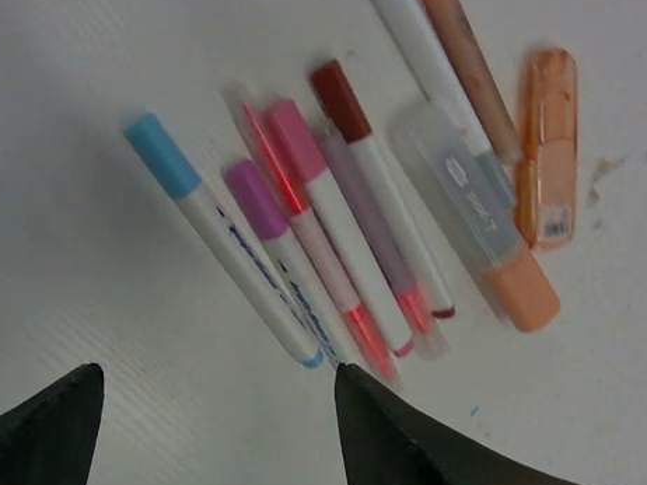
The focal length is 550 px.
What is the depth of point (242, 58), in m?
0.198
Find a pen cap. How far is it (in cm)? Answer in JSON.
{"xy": [256, 203], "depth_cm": 20.8}
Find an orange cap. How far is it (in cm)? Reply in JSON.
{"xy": [528, 296], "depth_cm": 24.4}
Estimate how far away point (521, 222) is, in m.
0.244
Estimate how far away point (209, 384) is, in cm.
23.2
